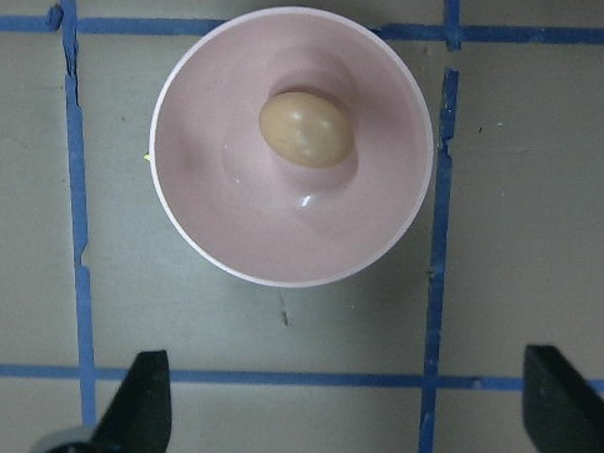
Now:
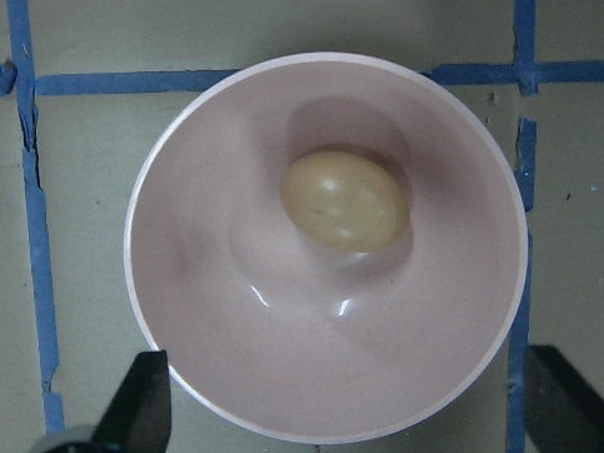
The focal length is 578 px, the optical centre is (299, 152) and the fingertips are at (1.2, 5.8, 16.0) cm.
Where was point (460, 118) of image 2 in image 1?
[394, 65]
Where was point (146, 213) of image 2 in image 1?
[165, 121]
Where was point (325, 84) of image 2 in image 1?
[298, 33]
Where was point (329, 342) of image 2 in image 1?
[293, 226]
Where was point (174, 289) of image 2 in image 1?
[183, 180]
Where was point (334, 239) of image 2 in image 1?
[299, 156]
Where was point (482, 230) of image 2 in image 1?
[405, 150]
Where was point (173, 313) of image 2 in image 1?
[182, 195]
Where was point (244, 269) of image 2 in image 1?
[233, 172]
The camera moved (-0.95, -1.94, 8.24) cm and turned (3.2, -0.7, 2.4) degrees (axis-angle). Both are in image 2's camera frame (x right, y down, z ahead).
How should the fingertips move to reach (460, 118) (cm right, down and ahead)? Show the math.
Match in image 1: (394, 65)
Lens distortion: small
Corrected for the turn = (394, 65) rotated by (-3.2, 0.7, -2.4) degrees = (398, 94)
Parallax in x = 398 - 460 = -62 px
Pixels from centre = 398 - 299 = 99 px
Depth = (focal length * move right - pixels from centre * move ahead) / parallax = (578 * (-0.95) - 99 * 8.24) / (-62) = (-549.1 - 815.76) / (-62) = -1364.86 / (-62) = 22.0 cm
Right of the camera = (x - centre x) * depth / focal length = (460 - 299) * 22.0 / 578 = 6.1 cm
Down from the camera = (y - centre y) * depth / focal length = (118 - 152) * 22.0 / 578 = -1.3 cm
From the fingertips = (right, down, depth) - fingertips = (6.1, -1.3, 22.0) - (1.2, 5.8, 16.0) = (4.9, -7.1, 6.0) cm
Between the fingers? no
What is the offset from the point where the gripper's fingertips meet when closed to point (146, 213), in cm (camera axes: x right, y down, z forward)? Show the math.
Match in image 1: (165, 121)
Lens distortion: small
Corrected for the turn = (165, 121) rotated by (-3.2, 0.7, -2.4) degrees = (172, 159)
Parallax in y = 159 - 213 = -54 px
Pixels from centre = 159 - 152 = 7 px
Depth = (focal length * move down - pixels from centre * move ahead) / parallax = (578 * (-1.94) - 7 * 8.24) / (-54) = (-1121.32 - 57.68) / (-54) = -1179 / (-54) = 21.8 cm
Right of the camera = (x - centre x) * depth / focal length = (146 - 299) * 21.8 / 578 = -5.8 cm
Down from the camera = (y - centre y) * depth / focal length = (213 - 152) * 21.8 / 578 = 2.3 cm
From the fingertips = (right, down, depth) - fingertips = (-5.8, 2.3, 21.8) - (1.2, 5.8, 16.0) = (-7.0, -3.5, 5.8) cm
Between the fingers? no
